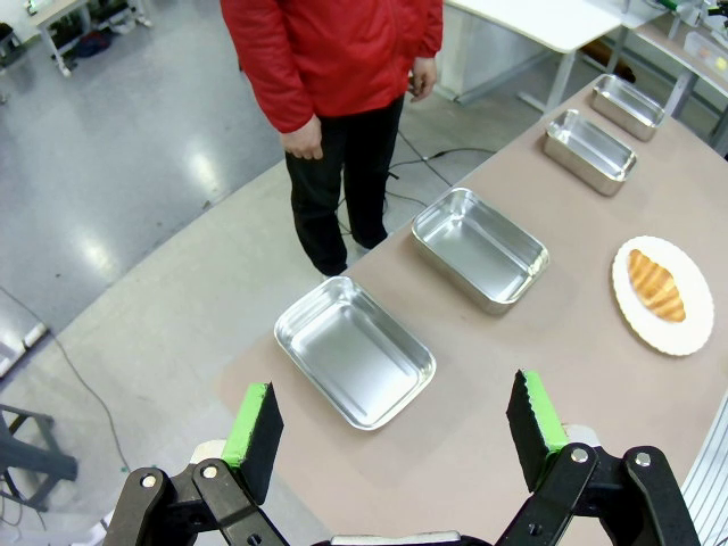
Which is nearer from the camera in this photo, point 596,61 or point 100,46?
point 596,61

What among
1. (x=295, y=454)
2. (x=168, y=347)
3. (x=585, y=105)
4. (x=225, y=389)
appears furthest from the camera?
(x=168, y=347)

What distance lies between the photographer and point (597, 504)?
84 millimetres

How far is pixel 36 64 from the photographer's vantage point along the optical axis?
3.028 meters

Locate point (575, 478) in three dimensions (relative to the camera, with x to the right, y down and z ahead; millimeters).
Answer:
(48, 46, 79)

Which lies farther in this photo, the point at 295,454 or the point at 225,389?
the point at 225,389

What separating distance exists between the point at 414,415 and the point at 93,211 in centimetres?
211.1

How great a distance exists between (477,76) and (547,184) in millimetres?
1703

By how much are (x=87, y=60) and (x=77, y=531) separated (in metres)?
3.768

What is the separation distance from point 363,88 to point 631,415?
762mm

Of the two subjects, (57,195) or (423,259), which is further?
(57,195)

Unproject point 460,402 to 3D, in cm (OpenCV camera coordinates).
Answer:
(12.2, 15.6, 50.3)

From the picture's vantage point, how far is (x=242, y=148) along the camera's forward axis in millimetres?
2025

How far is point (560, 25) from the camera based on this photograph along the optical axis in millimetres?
1059

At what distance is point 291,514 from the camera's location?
3.768 ft

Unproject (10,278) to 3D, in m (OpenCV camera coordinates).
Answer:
(-1.931, -0.007, 1.661)

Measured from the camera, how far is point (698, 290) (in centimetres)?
55.7

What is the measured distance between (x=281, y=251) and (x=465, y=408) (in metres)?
1.317

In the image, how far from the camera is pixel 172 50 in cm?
268.6

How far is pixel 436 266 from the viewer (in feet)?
1.918

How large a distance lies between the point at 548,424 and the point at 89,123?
10.275 feet

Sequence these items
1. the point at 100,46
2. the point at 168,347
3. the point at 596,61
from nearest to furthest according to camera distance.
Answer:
the point at 168,347 → the point at 596,61 → the point at 100,46

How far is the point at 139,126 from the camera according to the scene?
7.185 feet
